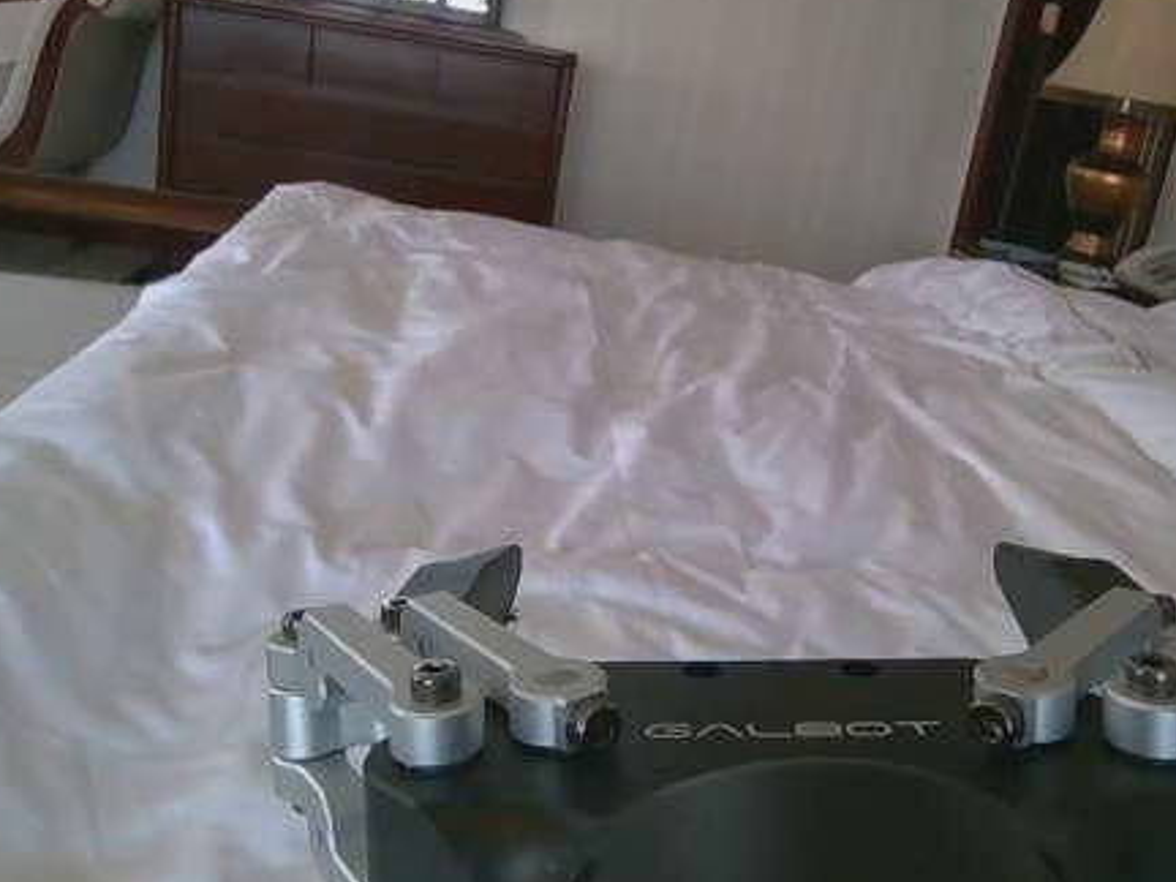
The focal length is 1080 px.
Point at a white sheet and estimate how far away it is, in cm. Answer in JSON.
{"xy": [736, 458], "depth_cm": 93.4}
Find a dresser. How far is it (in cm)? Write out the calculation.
Pixel: (428, 115)
Edge pixels: (161, 88), (565, 122)
Span in the image = √((565 - 161)² + (122 - 88)²) = 405 px
Physical span ≈ 110.9 cm
Depth = focal length × physical span / span in the image = 1080 × 110.9 / 405 = 295.7 cm
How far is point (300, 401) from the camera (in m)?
0.841
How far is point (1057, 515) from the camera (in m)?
0.920
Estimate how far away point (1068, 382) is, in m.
1.372
